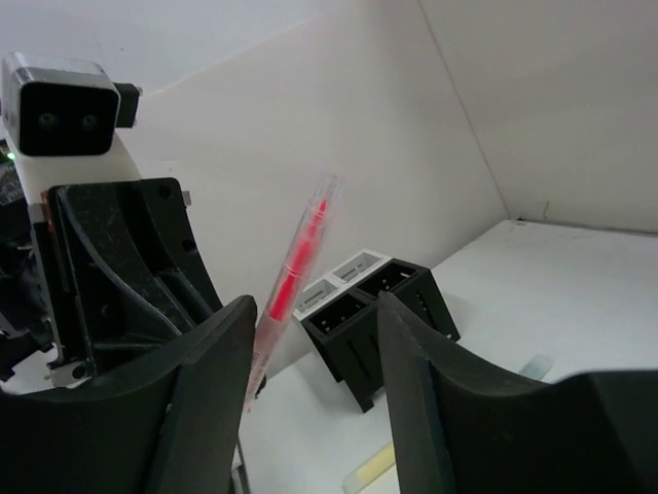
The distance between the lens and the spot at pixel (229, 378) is 11.1cm.
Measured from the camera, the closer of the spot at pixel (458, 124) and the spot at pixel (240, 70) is the spot at pixel (240, 70).
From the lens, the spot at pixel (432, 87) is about 85.5cm away.
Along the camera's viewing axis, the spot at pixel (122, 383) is 7.1cm out.
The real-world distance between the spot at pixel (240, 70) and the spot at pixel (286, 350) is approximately 54.1cm.
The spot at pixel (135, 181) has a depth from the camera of 20.6cm.
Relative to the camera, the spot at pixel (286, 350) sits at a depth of 81.7cm.
